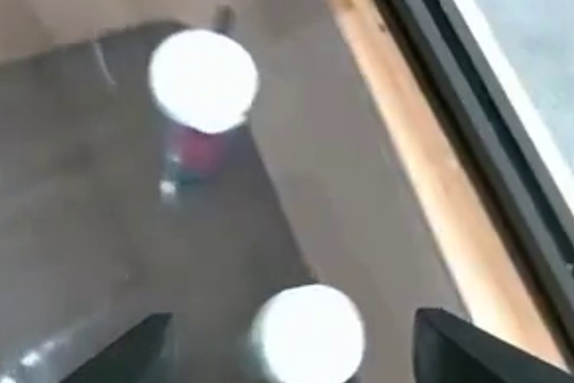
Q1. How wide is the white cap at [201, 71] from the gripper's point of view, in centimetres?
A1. Approximately 2.9 centimetres.

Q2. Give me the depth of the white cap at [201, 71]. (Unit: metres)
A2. The depth is 0.173 metres.

